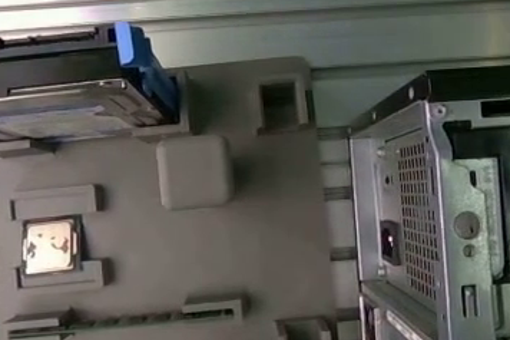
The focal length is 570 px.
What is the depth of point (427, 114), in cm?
20.9
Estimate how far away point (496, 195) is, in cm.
20.4
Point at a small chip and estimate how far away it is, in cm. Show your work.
Position in the image: (50, 241)
Opposite edges: (23, 249), (76, 244)
Apparent size = √((76 - 23)² + (249 - 244)²) = 53 px
Actual size ≈ 3.3 cm
Depth = focal length × actual size / apparent size = 570 × 3.3 / 53 = 35.5 cm
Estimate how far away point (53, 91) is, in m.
0.227
